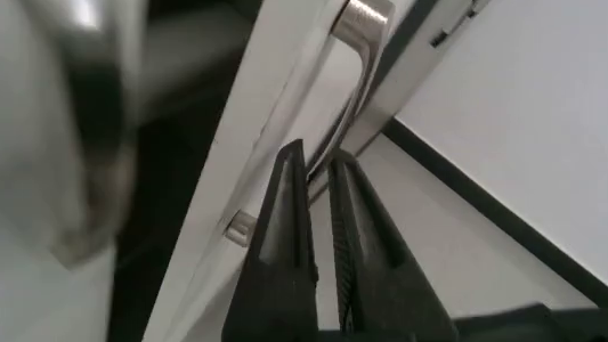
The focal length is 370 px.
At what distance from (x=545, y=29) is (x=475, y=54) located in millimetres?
143

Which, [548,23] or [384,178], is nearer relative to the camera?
[548,23]

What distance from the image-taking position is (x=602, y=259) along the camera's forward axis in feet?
3.057

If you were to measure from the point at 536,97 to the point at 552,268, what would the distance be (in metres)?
0.452

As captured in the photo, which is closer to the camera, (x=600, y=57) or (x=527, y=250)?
(x=600, y=57)

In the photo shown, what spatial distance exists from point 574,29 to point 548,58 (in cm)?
6.9

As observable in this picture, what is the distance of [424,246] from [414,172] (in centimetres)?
22.2

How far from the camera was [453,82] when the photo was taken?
0.955 metres

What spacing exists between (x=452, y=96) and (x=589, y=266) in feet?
1.781

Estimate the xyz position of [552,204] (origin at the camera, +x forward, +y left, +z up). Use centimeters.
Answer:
(94.7, -61.4, -8.3)

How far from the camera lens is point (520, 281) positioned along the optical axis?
95.7 cm

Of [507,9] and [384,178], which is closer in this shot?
[507,9]

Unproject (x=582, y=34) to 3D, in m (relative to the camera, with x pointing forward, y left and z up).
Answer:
(0.789, -0.572, 0.281)

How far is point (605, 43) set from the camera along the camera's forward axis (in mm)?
779

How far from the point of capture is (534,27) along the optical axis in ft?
2.700

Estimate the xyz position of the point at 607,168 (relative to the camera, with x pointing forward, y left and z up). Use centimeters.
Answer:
(86.6, -68.2, 0.6)

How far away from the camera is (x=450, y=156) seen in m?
1.041

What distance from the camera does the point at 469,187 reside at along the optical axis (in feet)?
3.372

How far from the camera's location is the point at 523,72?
86.9cm

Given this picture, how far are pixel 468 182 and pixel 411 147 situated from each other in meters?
0.178

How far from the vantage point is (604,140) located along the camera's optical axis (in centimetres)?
84.9
